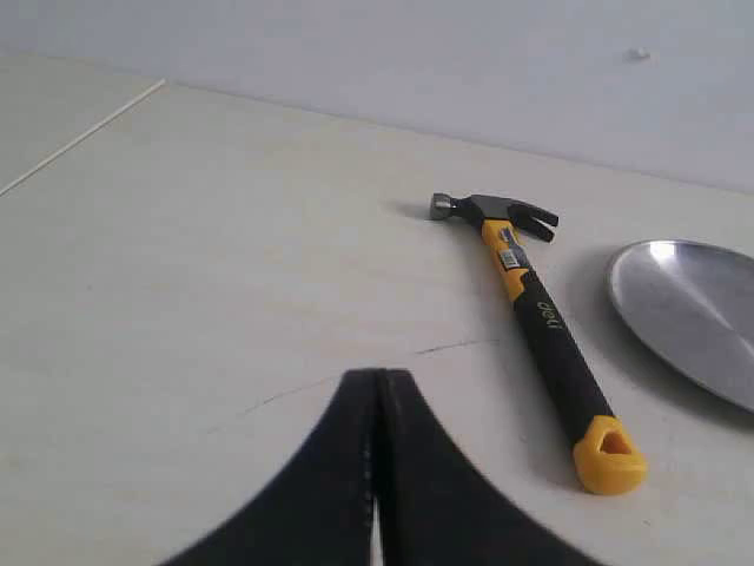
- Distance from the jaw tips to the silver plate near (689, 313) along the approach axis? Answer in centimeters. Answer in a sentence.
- The silver plate near (689, 313) lies ahead of the gripper tips, along the gripper axis, by 30.3 centimeters.
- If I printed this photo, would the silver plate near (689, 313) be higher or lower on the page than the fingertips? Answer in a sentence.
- The silver plate near (689, 313) is higher in the photo.
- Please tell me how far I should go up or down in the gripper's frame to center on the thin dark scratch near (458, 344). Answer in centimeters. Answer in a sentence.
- The gripper's vertical error to the thin dark scratch near (458, 344), expressed in its own frame, is 11.9 centimeters down.
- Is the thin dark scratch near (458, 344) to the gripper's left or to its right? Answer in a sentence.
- With the gripper as reference, the thin dark scratch near (458, 344) sits to the right.
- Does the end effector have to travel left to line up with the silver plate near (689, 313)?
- No.
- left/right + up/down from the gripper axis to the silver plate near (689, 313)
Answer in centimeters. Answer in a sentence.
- To line the gripper up with the silver plate near (689, 313) in its own frame, it should move 23.8 centimeters right and 12.5 centimeters down.
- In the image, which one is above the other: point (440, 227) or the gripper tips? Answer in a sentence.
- Point (440, 227) appears above the gripper tips in the image.
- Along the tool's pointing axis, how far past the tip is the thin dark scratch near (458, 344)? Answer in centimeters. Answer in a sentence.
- The along-axis distance from the fingertips to the thin dark scratch near (458, 344) works out to 24.0 centimeters.
